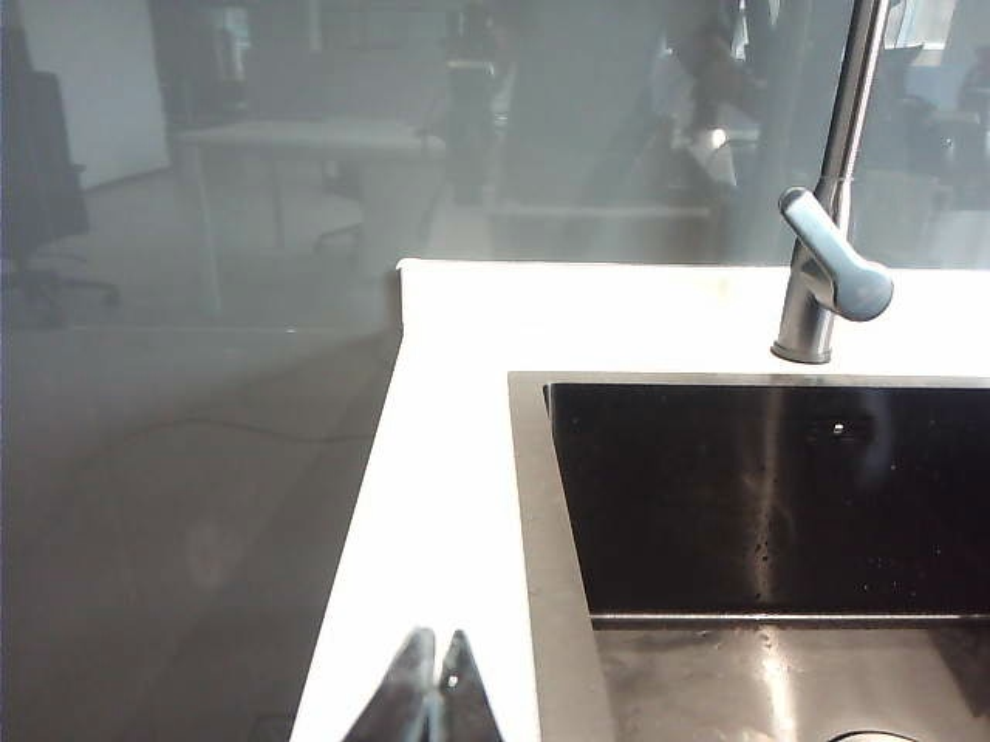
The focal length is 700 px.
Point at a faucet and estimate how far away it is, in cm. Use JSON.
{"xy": [832, 282], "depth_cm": 49.2}
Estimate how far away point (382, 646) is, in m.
0.259
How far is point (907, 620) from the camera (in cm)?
58.0
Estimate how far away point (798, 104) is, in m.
0.593
